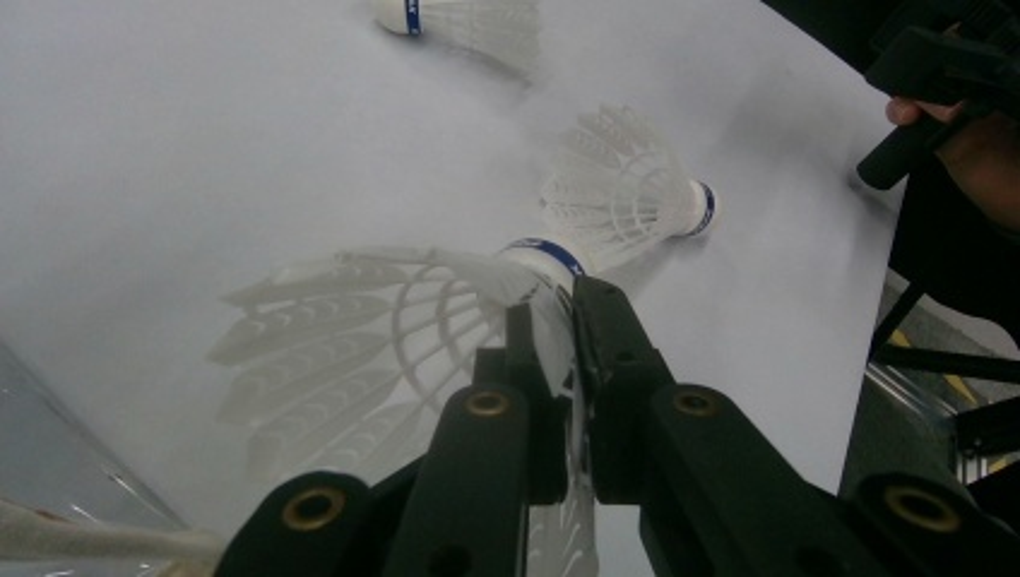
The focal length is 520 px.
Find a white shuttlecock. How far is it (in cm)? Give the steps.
Location: (624, 200)
Edge pixels: (574, 241), (669, 146)
Size in pixels = √((669 - 574)² + (241 - 146)²) = 134 px
Physical size ≈ 5.6 cm
Depth = focal length · physical size / size in pixels = 520 · 5.6 / 134 = 21.7 cm
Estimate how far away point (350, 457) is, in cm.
14.8
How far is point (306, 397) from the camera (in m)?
0.15
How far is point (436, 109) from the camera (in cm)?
23.9
